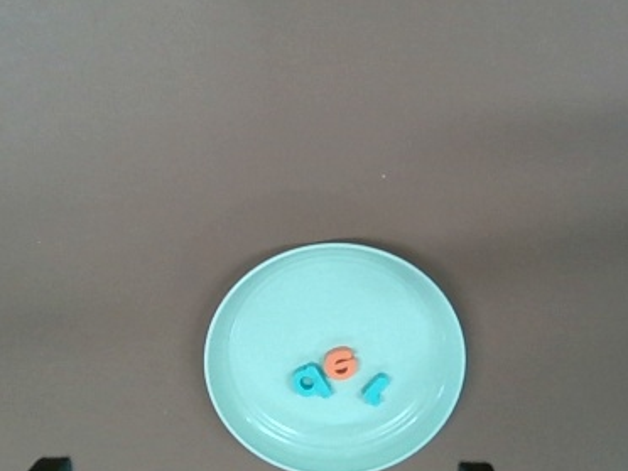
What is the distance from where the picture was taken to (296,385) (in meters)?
0.517

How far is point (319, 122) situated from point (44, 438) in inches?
13.88

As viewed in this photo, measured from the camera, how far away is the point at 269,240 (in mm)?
495

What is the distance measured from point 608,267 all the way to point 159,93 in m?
0.358

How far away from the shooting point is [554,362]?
51.8 cm

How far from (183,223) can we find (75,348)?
14.1 cm

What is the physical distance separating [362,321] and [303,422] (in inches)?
3.95

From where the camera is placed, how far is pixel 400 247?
49.5cm

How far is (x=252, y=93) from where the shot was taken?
18.29 inches

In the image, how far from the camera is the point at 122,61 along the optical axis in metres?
0.460

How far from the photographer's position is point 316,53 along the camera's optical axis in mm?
456

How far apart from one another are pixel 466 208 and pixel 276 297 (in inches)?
6.26

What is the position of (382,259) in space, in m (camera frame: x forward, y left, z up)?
(0.479, -0.050, -0.017)

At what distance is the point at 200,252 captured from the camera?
0.499m

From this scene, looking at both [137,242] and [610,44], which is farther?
[137,242]

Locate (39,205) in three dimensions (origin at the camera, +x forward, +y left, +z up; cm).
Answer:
(49.1, 20.7, 2.3)

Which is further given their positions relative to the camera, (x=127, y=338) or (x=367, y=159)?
(x=127, y=338)

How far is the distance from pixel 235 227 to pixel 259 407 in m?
0.150

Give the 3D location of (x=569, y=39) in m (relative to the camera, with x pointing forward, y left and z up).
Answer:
(0.449, -0.177, 0.135)

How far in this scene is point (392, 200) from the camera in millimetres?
484
